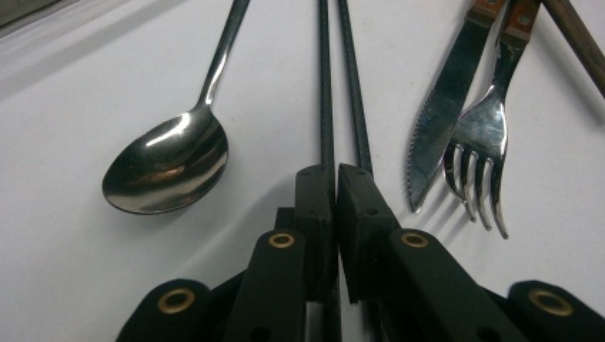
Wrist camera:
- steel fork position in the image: (480, 134)
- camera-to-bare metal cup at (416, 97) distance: No bare metal cup visible.
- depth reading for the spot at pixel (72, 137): 118 millimetres.
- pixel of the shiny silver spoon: (167, 167)
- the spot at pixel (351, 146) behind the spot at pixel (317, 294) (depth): 44 millimetres.
